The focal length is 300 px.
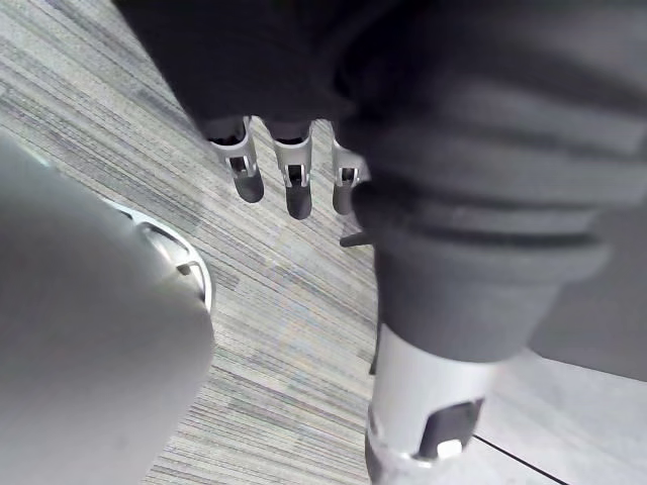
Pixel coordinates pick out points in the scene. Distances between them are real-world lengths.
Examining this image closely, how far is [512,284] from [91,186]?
1.964 ft

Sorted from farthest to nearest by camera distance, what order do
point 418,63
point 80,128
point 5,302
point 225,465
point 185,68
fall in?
1. point 225,465
2. point 80,128
3. point 5,302
4. point 185,68
5. point 418,63

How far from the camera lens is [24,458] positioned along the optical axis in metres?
0.09

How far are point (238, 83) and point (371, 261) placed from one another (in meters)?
0.67

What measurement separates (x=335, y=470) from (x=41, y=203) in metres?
0.78

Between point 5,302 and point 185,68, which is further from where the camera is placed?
point 5,302

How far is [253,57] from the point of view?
6.8 centimetres

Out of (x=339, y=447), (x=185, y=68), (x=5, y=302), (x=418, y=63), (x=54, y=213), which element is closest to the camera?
(x=418, y=63)

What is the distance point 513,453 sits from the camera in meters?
0.61

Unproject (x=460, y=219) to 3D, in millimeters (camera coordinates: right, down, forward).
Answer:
(24, -6, 57)

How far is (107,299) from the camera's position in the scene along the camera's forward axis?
14.0 cm

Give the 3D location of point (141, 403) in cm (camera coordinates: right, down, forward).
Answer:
(-8.8, 7.0, 14.2)

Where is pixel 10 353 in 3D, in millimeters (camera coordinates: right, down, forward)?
(-103, 32, 96)

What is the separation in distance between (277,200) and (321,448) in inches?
21.87

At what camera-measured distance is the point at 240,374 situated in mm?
598

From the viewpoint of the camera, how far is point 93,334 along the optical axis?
126 millimetres

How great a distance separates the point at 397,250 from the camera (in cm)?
6.0

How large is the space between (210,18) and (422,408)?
0.10 m

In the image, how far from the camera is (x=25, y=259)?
0.363ft

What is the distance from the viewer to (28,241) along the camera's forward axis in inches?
4.55

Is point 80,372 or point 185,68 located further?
point 80,372

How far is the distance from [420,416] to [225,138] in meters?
0.11
